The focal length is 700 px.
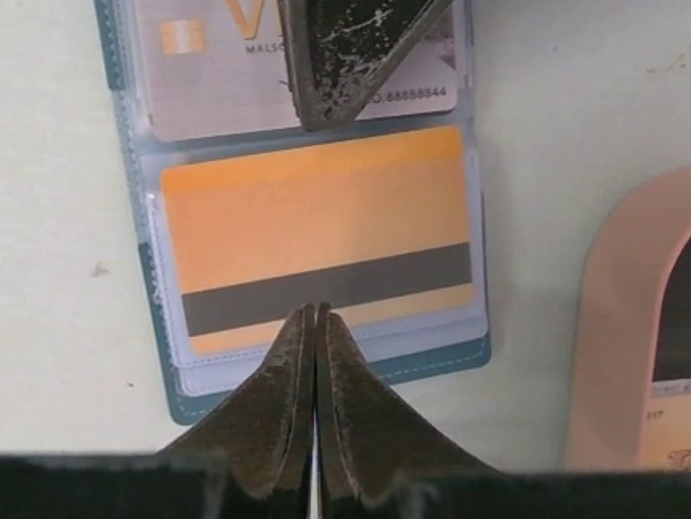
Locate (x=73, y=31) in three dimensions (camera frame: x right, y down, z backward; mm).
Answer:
(-73, -61, -182)

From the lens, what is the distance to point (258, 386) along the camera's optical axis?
0.100 metres

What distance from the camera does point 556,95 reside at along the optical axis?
8.61 inches

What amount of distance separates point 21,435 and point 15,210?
0.068 metres

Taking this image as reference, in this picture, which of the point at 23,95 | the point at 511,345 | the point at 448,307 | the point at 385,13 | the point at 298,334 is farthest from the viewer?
the point at 511,345

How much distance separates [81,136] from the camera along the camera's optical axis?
0.619ft

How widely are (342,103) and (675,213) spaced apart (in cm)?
10.1

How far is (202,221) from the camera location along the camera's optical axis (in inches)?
7.45

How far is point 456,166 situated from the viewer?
0.202 meters

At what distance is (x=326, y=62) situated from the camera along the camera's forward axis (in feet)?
0.521

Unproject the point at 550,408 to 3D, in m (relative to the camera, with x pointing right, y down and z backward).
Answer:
(0.071, 0.052, -0.245)

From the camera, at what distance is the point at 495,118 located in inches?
8.50

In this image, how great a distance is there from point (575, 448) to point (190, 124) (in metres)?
0.164

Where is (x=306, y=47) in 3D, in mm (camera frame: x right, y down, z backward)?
(-9, -48, -156)

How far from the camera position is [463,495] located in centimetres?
3.2

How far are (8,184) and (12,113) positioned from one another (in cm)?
1.9

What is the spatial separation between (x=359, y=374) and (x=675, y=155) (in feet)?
0.573

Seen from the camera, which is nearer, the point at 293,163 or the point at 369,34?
the point at 369,34

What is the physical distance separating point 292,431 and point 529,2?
17.1 cm

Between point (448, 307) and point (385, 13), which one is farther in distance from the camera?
point (448, 307)

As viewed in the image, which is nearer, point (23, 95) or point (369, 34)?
point (369, 34)

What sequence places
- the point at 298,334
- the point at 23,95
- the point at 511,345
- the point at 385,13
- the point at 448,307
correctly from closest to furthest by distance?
the point at 298,334 < the point at 385,13 < the point at 23,95 < the point at 448,307 < the point at 511,345

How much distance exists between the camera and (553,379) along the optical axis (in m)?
0.242
